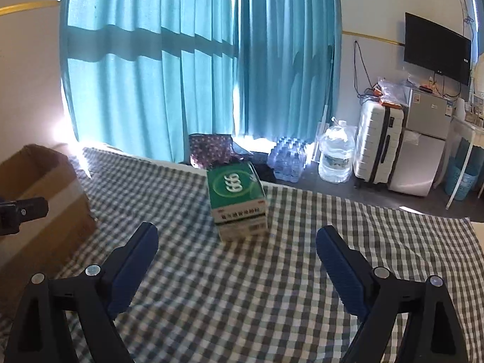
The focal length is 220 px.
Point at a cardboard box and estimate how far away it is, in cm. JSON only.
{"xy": [237, 195], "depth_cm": 28.8}
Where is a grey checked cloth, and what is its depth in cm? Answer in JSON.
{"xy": [253, 312], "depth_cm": 21.2}
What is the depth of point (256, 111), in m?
2.024
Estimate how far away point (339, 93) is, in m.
1.609
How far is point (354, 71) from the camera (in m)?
1.475
